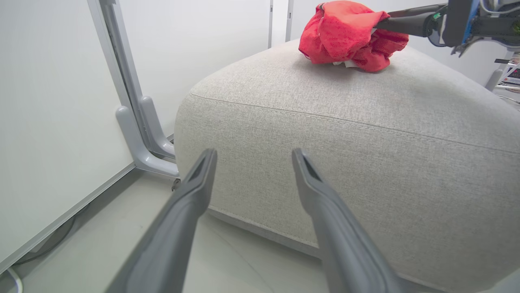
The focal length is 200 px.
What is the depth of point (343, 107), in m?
0.25
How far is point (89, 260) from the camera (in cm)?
40.4
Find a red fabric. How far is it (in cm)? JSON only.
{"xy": [336, 40], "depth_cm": 27.0}
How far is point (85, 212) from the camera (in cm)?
50.3
